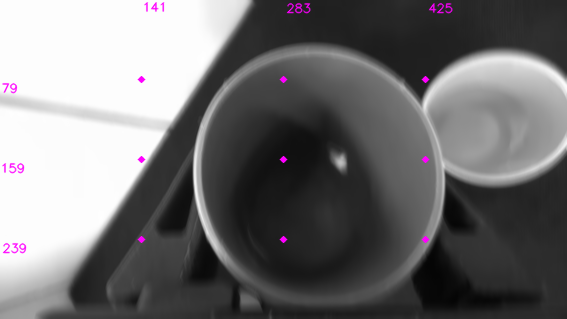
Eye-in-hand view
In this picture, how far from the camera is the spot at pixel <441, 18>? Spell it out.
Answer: twenty-seven centimetres
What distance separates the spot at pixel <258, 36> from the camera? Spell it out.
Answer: thirty-six centimetres
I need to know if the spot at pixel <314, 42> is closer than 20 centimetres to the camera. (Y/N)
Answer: N
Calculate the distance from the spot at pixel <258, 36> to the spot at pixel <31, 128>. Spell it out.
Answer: twenty-seven centimetres
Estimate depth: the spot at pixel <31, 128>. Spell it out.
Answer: twenty-nine centimetres
